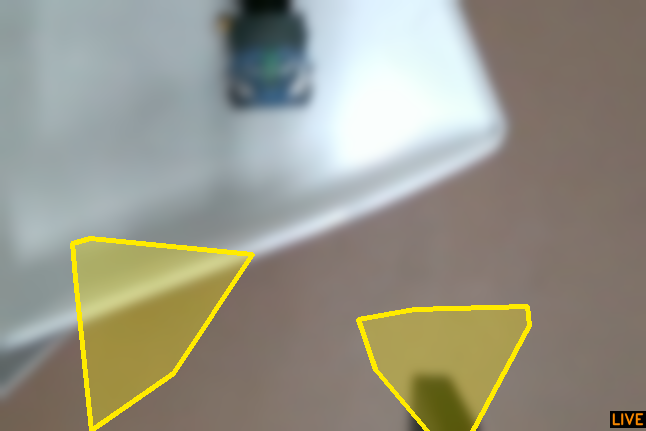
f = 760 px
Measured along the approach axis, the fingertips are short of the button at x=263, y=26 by 6 in.
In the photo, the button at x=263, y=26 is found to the right of the gripper.
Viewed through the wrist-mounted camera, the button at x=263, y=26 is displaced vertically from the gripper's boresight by 3 in up.
